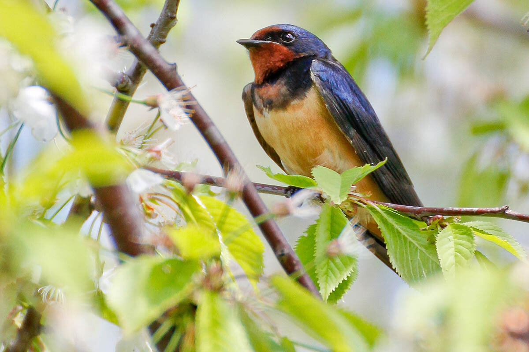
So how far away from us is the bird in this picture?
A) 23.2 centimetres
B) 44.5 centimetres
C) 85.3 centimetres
B) 44.5 centimetres
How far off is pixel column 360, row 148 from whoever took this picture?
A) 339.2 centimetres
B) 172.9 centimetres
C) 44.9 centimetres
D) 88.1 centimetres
C) 44.9 centimetres
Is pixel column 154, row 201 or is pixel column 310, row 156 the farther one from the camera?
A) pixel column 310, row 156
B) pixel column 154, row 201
A) pixel column 310, row 156
